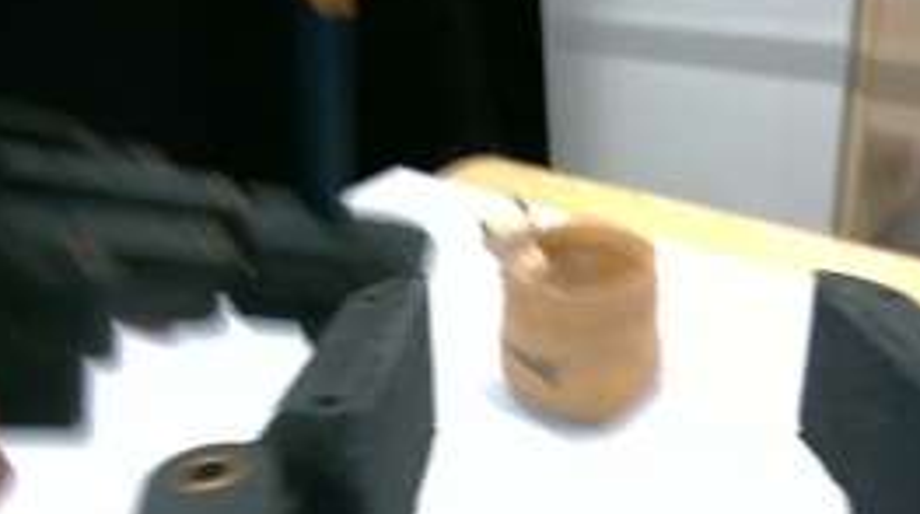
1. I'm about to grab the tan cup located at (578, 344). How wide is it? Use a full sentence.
The width across the tan cup located at (578, 344) works out to 7.0 cm.
